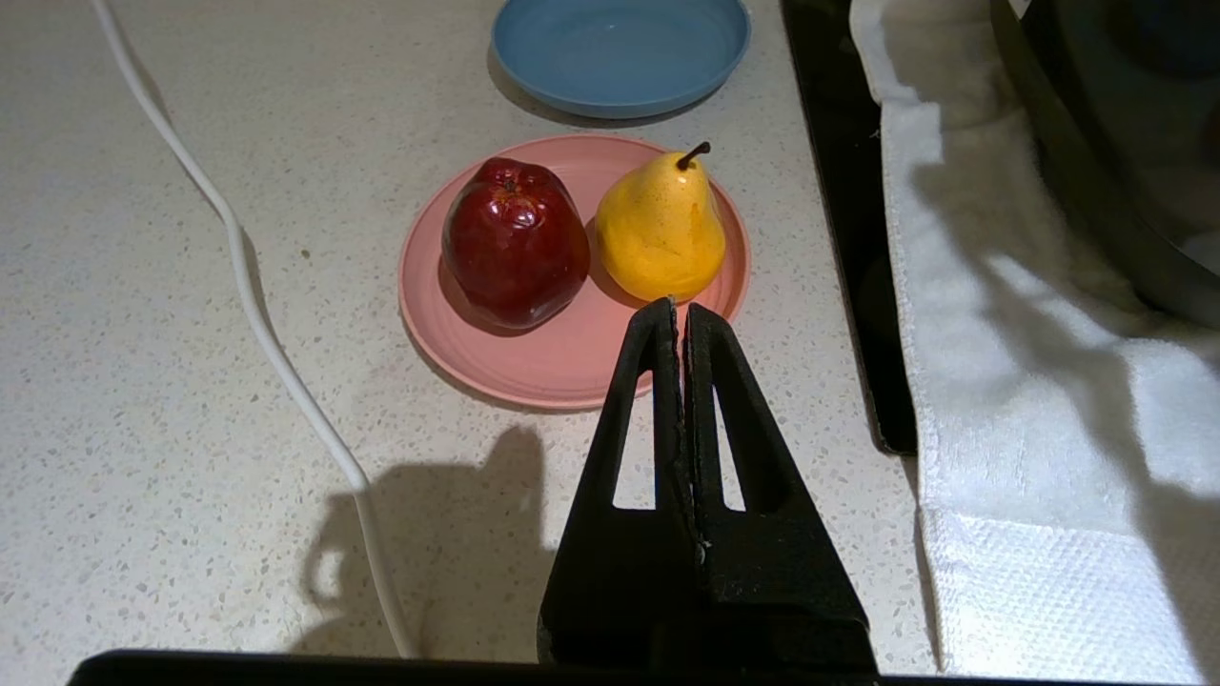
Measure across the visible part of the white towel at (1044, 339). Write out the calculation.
Physical size ≈ 15.3 cm
Opposite edges: (905, 358), (1179, 321)
Apparent size = sqrt((1179 - 905)^2 + (358 - 321)^2) = 276 px
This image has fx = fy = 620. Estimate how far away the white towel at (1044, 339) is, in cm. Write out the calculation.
Distance from the camera = focal length * physical size / apparent size = 620 * 15.3 / 276 = 34.4 cm
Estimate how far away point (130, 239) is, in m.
0.400
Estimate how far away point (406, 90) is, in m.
0.480
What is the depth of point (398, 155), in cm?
44.0
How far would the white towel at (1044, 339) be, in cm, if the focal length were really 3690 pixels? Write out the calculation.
Distance from the camera = focal length * physical size / apparent size = 3690 * 15.3 / 276 = 204.6 cm
